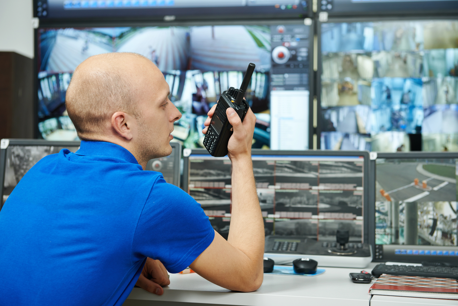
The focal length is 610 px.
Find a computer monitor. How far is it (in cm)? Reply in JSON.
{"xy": [193, 74], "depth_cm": 233.8}
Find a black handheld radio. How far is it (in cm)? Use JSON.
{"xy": [220, 118], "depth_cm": 127.0}
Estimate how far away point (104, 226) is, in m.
1.02
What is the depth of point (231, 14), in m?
2.29
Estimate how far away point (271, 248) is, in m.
1.47
